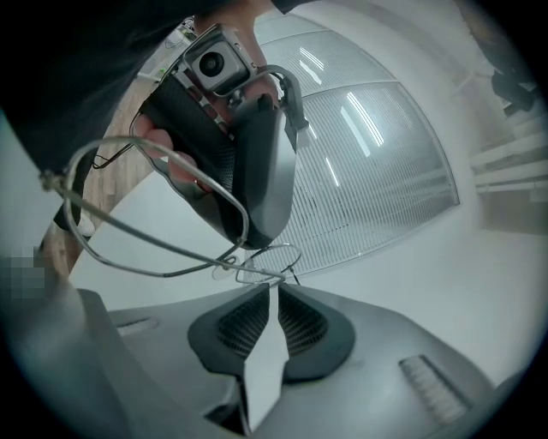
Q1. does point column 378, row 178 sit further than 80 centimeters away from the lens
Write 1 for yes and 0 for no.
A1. 0

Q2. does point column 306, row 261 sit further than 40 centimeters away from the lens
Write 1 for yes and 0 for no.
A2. 1

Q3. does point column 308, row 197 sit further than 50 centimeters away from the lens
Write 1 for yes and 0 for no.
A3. 1

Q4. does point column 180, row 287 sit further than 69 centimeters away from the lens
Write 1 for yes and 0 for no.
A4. 0

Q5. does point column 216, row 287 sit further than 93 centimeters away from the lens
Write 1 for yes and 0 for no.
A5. 0

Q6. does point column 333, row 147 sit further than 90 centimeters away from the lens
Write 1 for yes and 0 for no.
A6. 0

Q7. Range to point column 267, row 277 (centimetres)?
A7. about 68.6 centimeters

